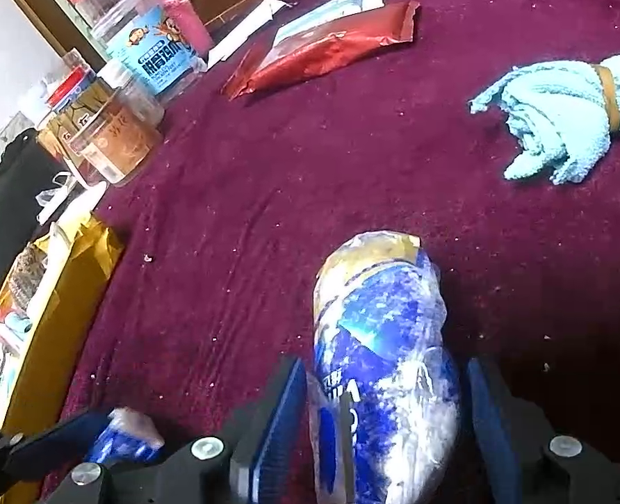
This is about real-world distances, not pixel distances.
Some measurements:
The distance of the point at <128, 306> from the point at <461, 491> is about 23.8 centimeters.
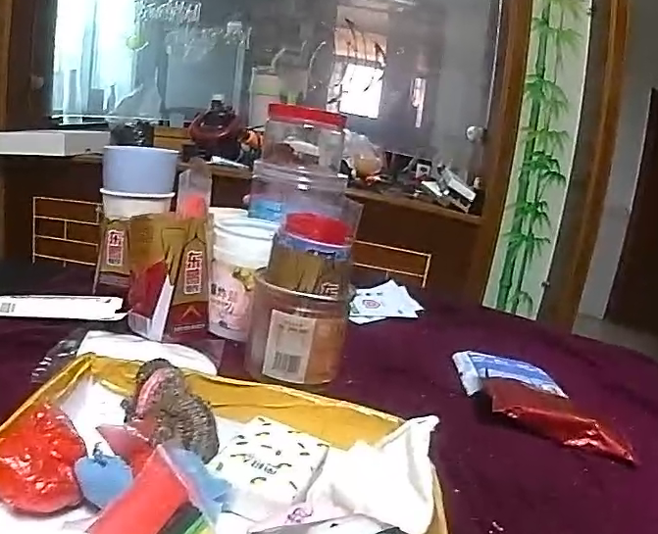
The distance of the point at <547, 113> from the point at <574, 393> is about 103.3 centimeters.
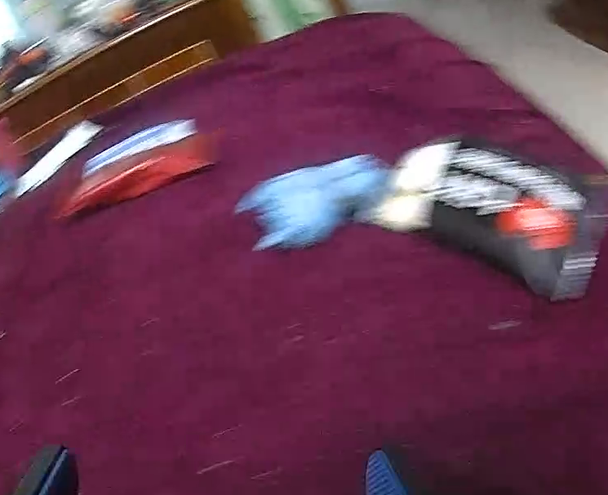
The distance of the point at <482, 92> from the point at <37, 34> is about 137.9 centimeters.
